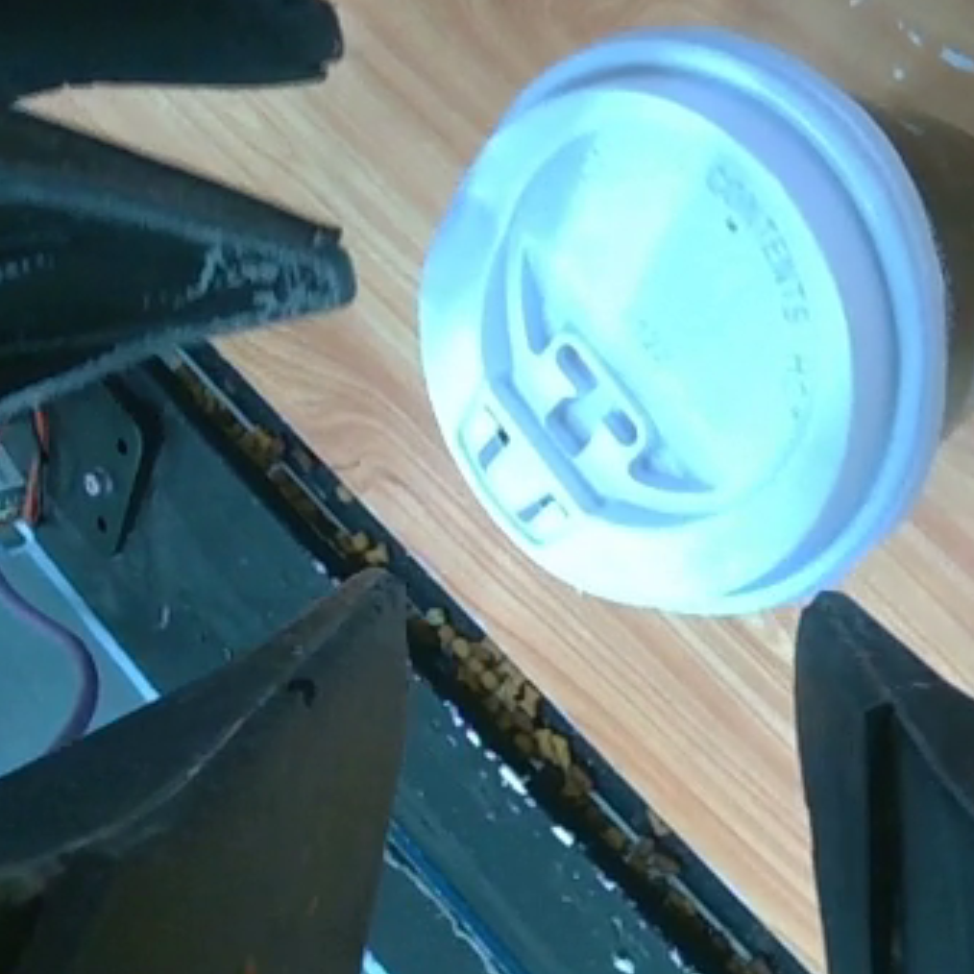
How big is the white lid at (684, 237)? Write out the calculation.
Physical span: about 8.4 cm
Edge pixels: (684, 33), (684, 609)
Apparent span = 609 - 33 = 576 px
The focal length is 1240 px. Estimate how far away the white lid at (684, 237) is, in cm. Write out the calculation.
Depth = focal length * physical span / apparent span = 1240 * 8.4 / 576 = 18.1 cm
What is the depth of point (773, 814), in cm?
32.5
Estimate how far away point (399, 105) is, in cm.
34.2
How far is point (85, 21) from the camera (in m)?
0.18
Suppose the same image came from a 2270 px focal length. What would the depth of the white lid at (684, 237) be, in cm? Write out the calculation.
Depth = focal length * physical span / apparent span = 2270 * 8.4 / 576 = 33.1 cm
